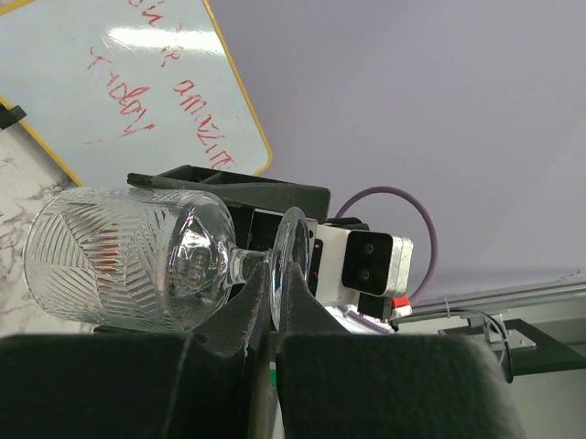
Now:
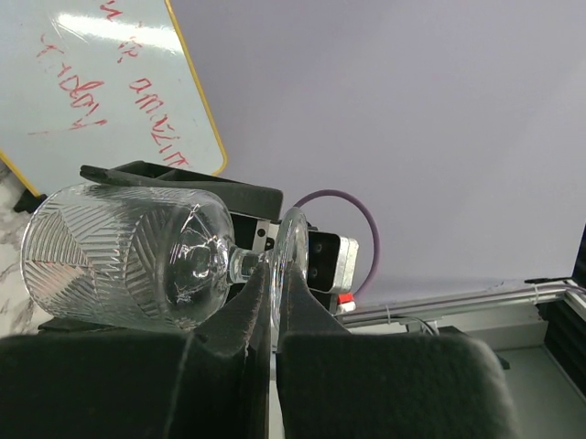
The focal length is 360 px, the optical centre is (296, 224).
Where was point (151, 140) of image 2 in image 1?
[197, 141]
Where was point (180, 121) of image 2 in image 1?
[224, 119]
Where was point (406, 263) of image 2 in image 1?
[465, 254]
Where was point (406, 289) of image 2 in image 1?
[467, 281]
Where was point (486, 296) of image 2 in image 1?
[560, 287]
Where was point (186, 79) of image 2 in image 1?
[227, 76]
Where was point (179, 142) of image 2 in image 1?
[223, 140]
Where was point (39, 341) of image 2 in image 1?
on the gripper
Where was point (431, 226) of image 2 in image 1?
[493, 212]
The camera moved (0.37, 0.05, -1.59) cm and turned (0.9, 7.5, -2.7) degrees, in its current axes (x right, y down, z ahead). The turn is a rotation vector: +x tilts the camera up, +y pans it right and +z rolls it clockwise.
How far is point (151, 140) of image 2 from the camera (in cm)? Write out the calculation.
In image 1: (197, 141)
Lens distortion: small
Without the rotation = (197, 141) rotated by (-0.9, -7.5, 2.7) degrees = (149, 137)
Shift in y = 137 − 140 = -3 px, too small to triangulate
Estimated depth ≈ 55.0 cm
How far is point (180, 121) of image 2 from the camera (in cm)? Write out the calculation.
In image 1: (224, 119)
Lens distortion: small
Without the rotation = (224, 119) rotated by (-0.9, -7.5, 2.7) degrees = (179, 117)
Shift in y = 117 − 121 = -4 px, too small to triangulate
Estimated depth ≈ 56.5 cm
